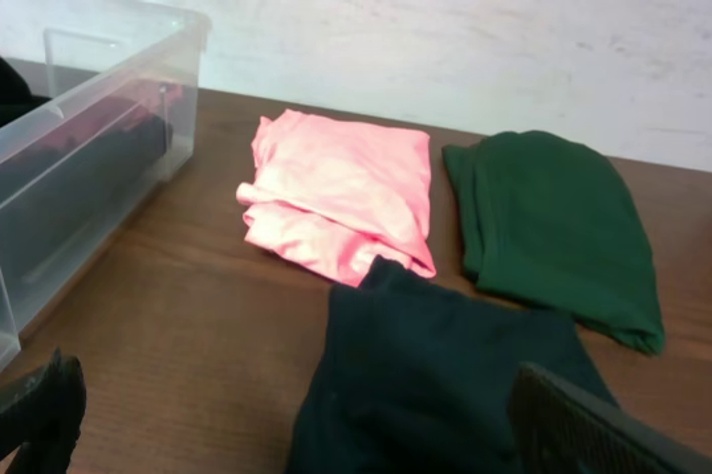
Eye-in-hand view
Determine whether the black garment at (401, 416) is within 3.5in of the end-effector fingertips. Answer in JSON. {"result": false}
Give the straight-line distance between the green garment at (557, 246) and the tool tip. [inches] Answer in JSON. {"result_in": 12.7}
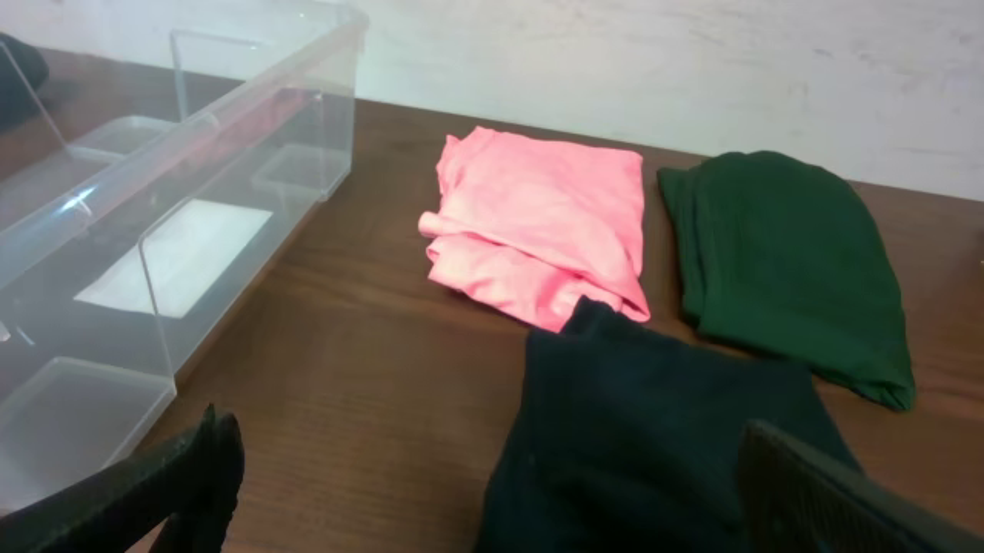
Determine whether the black garment at (612, 483) is within 10in of the end-effector fingertips. Answer in JSON. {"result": true}
Give the straight-line distance between the green garment at (791, 284) and the tool tip. [inches] Answer in JSON. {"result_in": 12.7}
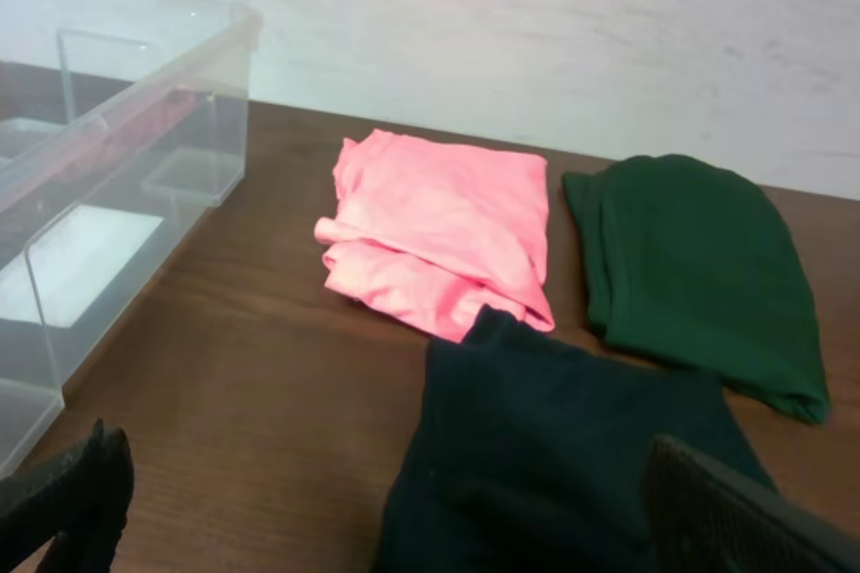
Determine whether the black garment at (512, 500) is within 2.4in of the end-effector fingertips. Answer in JSON. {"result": false}
Give the straight-line distance between the green garment at (699, 293) and the tool tip. [inches] Answer in JSON. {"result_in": 12.7}
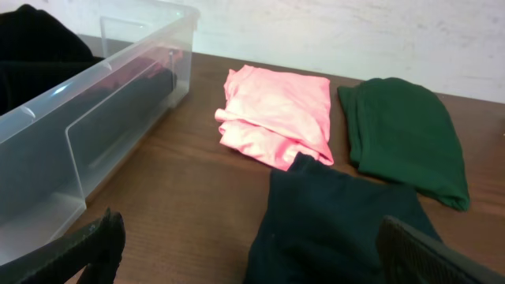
Determine whether the green garment at (405, 147) is within 6.2in of the end-effector fingertips. Answer in JSON. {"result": false}
Give the straight-line distance between the black garment at (312, 248) and the tool tip. [inches] Answer in JSON. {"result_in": 5.9}
